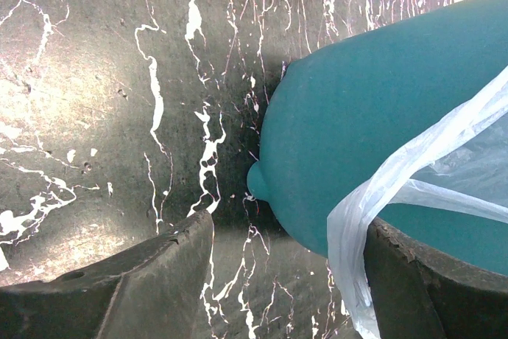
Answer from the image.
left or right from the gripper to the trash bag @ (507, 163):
right
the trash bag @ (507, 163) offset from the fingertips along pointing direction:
0.02 meters
